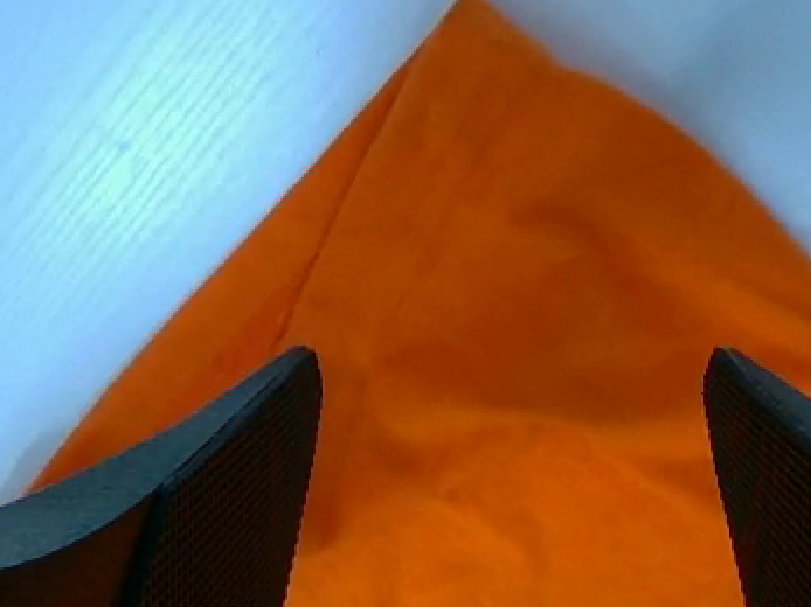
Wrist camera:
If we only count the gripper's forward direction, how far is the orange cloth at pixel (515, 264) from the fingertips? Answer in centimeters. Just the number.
4.8
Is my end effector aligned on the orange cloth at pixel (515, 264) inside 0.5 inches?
No
